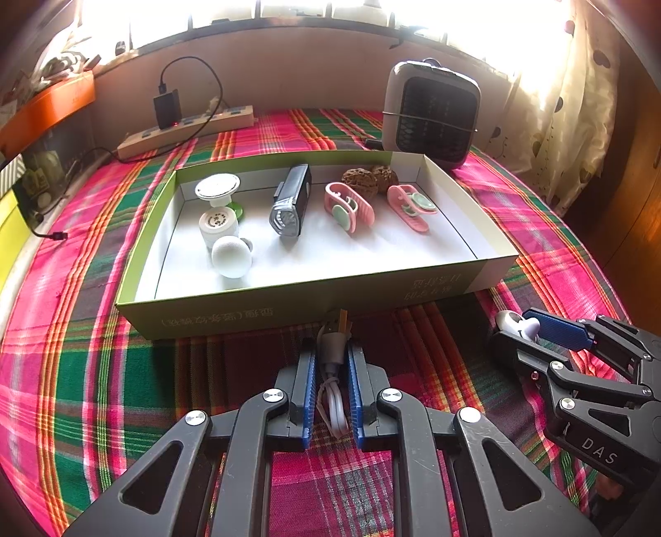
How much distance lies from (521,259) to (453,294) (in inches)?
4.48

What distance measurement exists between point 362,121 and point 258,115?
20.1 centimetres

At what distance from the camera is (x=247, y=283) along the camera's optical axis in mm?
150

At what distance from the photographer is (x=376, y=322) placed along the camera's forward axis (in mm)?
142

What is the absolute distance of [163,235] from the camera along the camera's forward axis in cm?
15.5

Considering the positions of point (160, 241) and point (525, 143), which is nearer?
point (160, 241)

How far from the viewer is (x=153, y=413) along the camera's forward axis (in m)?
0.095

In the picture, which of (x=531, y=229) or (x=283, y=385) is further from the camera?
(x=531, y=229)

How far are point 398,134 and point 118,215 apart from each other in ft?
1.055

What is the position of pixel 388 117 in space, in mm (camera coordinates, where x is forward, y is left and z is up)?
(247, -67, 189)

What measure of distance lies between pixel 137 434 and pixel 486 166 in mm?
522

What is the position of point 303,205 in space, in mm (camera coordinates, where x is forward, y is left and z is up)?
(179, 20, 55)

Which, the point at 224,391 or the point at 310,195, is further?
the point at 310,195

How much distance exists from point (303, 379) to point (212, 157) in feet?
0.973

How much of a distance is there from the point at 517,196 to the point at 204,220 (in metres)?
0.389

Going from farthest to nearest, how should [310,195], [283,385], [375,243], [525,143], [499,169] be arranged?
[525,143]
[499,169]
[310,195]
[375,243]
[283,385]

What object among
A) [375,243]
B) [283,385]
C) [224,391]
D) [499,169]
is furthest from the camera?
[499,169]

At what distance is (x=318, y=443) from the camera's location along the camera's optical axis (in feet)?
0.325

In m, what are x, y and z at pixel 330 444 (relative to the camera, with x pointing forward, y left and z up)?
(0.099, 0.000, -0.074)

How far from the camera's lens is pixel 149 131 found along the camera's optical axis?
12.20 inches

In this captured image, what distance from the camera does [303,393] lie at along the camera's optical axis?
7.9 centimetres

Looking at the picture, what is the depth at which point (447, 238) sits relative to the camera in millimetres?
193

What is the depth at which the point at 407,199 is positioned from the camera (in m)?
0.191
